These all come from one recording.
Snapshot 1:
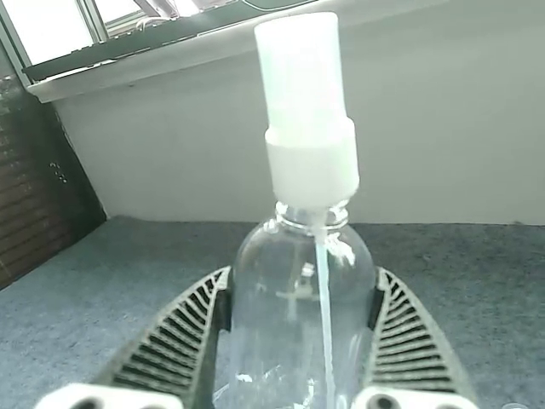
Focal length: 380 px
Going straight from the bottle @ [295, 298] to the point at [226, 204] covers 51 cm.
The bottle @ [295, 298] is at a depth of 10 cm.
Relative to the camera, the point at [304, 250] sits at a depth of 10 cm.
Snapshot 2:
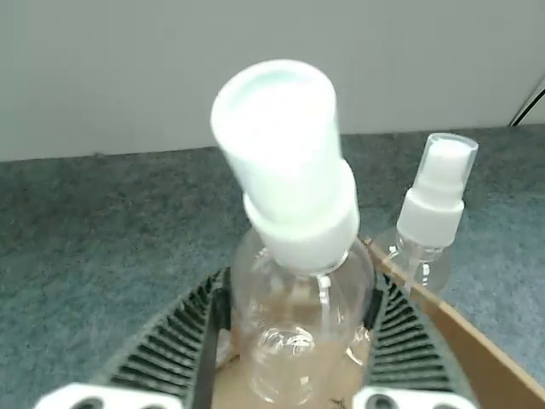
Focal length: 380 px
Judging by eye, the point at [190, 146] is 35 cm from the camera.
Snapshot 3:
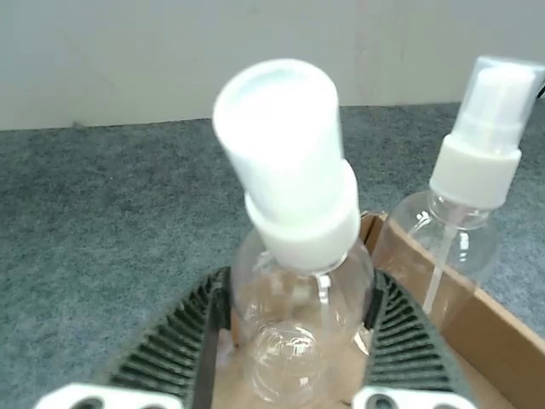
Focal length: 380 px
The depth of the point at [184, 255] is 23 cm.
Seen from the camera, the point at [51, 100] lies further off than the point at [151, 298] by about 8 cm.
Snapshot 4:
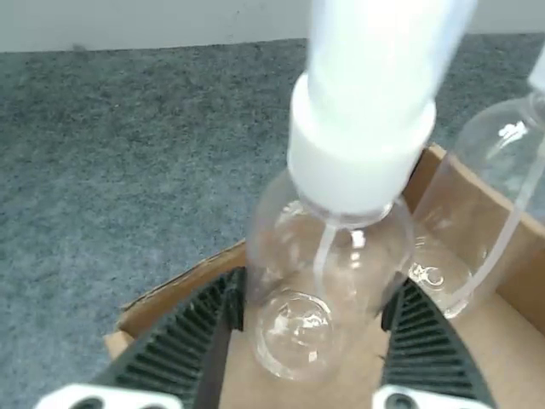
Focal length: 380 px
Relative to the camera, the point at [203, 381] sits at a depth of 8 cm.
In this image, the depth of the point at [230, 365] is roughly 15 cm.
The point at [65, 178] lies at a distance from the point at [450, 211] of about 19 cm.
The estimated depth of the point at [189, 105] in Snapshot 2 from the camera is 32 cm.
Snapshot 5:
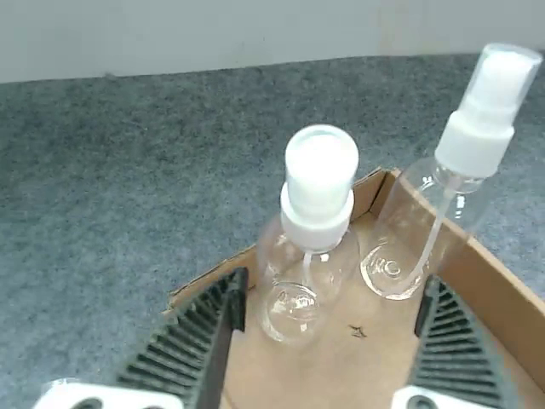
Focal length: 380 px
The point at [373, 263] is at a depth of 22 cm.
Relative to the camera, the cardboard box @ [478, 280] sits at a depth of 21 cm.
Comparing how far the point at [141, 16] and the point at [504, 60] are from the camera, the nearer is the point at [504, 60].
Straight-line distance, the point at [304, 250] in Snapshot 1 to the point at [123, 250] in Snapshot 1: 59 cm.
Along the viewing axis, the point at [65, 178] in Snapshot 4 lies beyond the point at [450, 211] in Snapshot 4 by 7 cm.
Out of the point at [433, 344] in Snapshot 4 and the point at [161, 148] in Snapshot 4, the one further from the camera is the point at [161, 148] in Snapshot 4.
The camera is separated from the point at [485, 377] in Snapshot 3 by 19 cm.
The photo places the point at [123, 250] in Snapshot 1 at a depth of 63 cm.
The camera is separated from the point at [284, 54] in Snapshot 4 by 28 cm.
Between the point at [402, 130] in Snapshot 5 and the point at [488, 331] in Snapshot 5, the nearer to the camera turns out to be the point at [488, 331] in Snapshot 5.
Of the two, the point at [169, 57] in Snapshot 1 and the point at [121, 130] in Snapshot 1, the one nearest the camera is the point at [169, 57] in Snapshot 1.
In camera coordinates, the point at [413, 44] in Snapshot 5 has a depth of 34 cm.
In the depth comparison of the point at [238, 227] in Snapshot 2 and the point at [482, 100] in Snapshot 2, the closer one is the point at [238, 227] in Snapshot 2.
